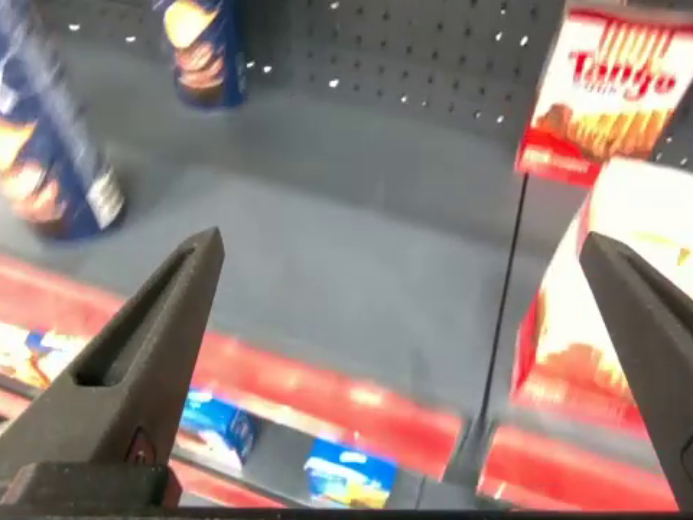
Prompt: distance camera the wafer boxes at (620, 87)
(Unit: cm) Leave out the unit.
Response: 36.0

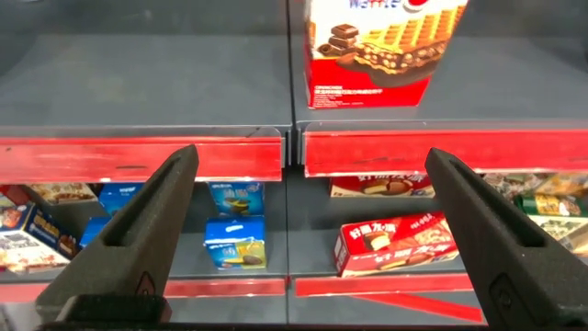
Prompt: distance camera the surface at (437, 92)
(Unit: cm) Leave out the unit.
Response: 26.2

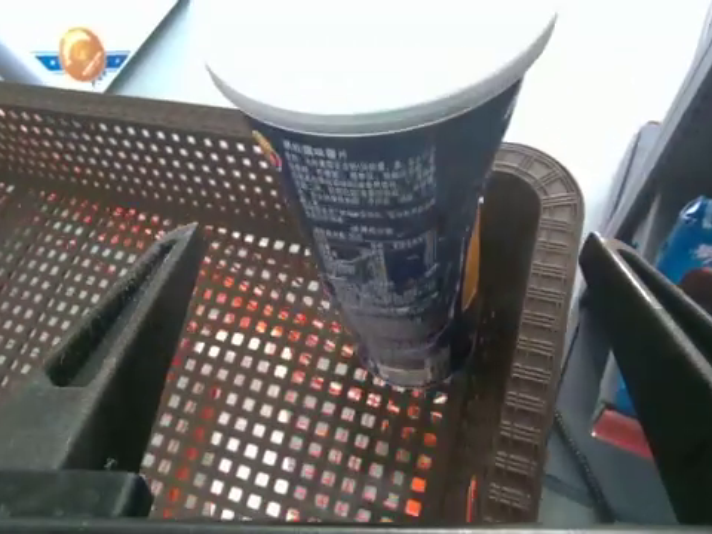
Prompt: distance camera the surface at (123, 187)
(Unit: cm) Leave out the unit.
Response: 33.3

